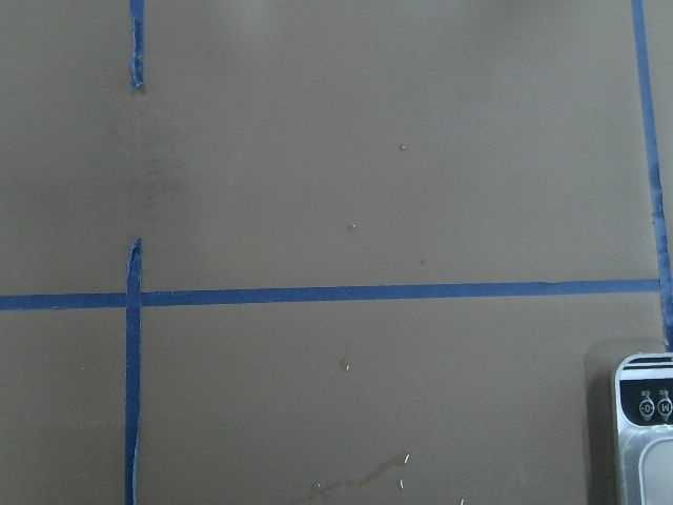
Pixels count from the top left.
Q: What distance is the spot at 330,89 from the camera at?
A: approximately 37 cm
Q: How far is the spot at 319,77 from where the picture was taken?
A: approximately 37 cm
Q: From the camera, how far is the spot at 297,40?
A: approximately 37 cm
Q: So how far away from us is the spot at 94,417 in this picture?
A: approximately 32 cm
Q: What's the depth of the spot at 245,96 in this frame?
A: approximately 36 cm
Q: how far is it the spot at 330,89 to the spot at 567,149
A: approximately 19 cm
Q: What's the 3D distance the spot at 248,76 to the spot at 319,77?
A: approximately 5 cm
